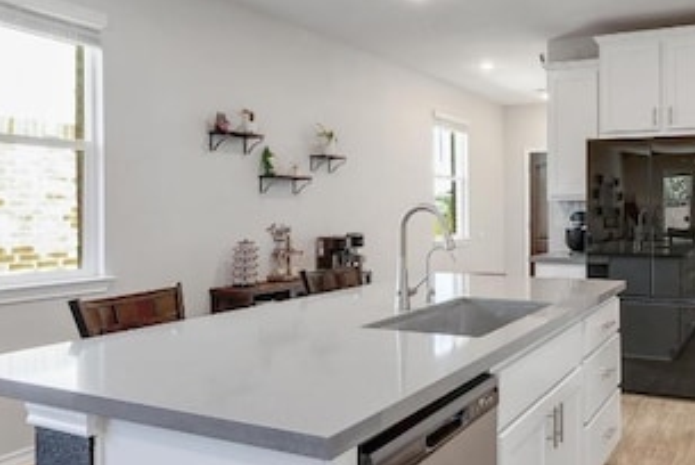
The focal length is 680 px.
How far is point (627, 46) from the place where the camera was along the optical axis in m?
4.52

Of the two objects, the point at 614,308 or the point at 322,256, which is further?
the point at 322,256

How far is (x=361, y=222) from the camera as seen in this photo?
18.9ft

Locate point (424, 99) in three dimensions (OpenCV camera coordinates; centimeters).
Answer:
(78, -129, 661)

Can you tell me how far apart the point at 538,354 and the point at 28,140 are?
2.82m

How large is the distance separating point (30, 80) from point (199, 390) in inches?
112

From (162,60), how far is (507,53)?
2.86 metres

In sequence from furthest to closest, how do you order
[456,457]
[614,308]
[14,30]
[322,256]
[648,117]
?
[322,256]
[648,117]
[14,30]
[614,308]
[456,457]

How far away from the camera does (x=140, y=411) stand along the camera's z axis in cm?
134

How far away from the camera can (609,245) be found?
429cm

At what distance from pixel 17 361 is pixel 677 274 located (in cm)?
361

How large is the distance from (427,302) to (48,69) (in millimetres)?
2439

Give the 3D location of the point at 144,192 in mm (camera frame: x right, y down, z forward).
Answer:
(-1084, -219, 4142)

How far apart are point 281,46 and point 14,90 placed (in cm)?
185

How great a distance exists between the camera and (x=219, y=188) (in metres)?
4.56

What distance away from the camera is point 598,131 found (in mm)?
4758

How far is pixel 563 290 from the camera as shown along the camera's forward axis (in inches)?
107

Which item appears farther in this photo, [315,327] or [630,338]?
[630,338]

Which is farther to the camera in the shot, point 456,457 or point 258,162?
point 258,162

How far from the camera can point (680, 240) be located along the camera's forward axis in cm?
401

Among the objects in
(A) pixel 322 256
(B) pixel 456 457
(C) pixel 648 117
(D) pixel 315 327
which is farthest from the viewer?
(A) pixel 322 256

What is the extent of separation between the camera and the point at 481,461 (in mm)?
1598

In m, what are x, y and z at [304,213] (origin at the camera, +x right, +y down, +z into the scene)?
(-0.28, -0.14, 5.21)
